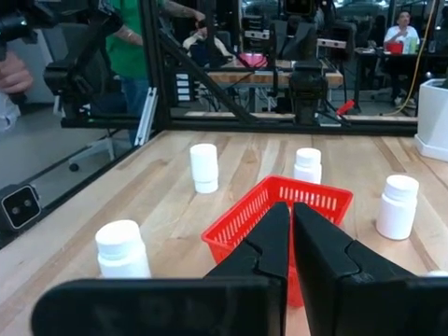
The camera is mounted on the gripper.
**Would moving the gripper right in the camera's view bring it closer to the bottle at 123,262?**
No.

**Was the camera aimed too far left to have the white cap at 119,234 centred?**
No.

